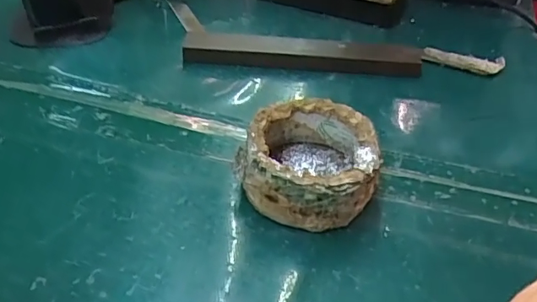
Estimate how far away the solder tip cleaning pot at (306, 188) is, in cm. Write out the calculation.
Opposite edges: (236, 161), (382, 161)
Physical span: about 9.4 cm
Span in pixels = 382 - 236 = 146 px
Focal length: about 500 px
Distance = focal length * physical span / span in pixels = 500 * 9.4 / 146 = 32.2 cm
